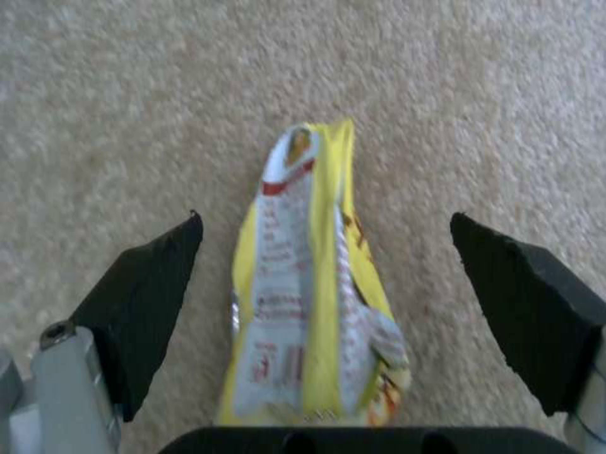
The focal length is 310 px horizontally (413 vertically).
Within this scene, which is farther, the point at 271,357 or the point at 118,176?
the point at 118,176

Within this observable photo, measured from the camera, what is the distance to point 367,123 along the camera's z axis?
15.7 centimetres

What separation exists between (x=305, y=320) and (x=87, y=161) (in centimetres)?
11.8

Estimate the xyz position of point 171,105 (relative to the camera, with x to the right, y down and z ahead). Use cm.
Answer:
(-6.8, -4.6, 15.5)

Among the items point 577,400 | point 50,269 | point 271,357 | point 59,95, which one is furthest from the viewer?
point 59,95

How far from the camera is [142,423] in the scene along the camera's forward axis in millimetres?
110

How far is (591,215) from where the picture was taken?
0.145 metres

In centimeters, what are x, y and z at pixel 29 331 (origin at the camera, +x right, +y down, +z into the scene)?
(-10.7, 3.1, 11.8)

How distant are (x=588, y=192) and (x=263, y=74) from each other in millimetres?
170

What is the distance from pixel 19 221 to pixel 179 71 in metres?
0.089

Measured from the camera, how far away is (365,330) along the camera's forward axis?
0.107 metres

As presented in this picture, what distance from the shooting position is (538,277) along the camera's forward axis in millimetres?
83

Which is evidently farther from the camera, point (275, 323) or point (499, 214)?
point (499, 214)

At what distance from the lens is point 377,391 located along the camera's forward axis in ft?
0.339

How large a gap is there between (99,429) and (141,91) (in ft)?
0.457

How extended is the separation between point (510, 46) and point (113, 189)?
0.740 ft

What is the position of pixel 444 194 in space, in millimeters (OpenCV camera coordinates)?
(67, -11, 146)

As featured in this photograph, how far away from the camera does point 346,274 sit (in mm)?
110

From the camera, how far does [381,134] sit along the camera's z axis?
15.6 cm

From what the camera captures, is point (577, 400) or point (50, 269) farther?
point (50, 269)

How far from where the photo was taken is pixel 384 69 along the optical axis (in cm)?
17.0

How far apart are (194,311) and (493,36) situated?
20.3 centimetres

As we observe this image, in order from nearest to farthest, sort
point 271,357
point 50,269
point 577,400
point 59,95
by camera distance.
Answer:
point 577,400, point 271,357, point 50,269, point 59,95
